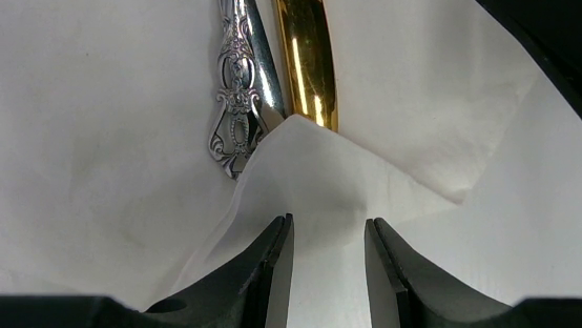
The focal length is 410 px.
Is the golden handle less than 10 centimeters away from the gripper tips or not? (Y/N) Y
